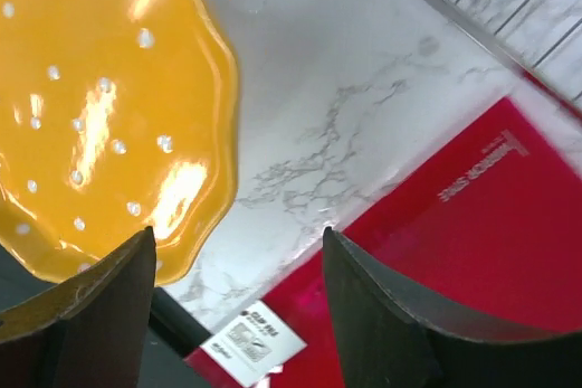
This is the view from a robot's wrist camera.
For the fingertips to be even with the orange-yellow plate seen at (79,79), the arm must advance 93 mm.
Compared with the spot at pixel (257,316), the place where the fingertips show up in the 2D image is higher.
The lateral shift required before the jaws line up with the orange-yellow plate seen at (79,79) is 77 mm left.
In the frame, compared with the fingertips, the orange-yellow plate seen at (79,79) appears higher.
